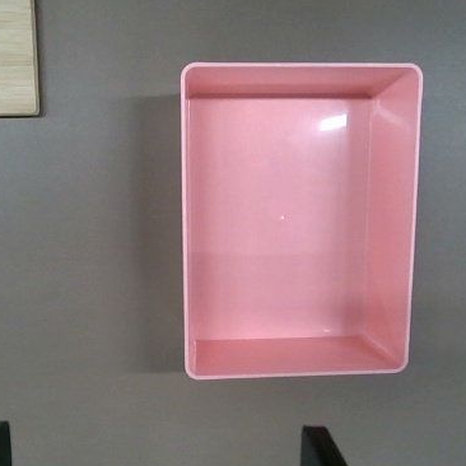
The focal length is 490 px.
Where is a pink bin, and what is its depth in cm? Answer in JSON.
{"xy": [301, 152], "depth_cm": 59.0}
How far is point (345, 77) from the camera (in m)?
0.511
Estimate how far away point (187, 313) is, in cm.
51.8
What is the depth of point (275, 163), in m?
0.590
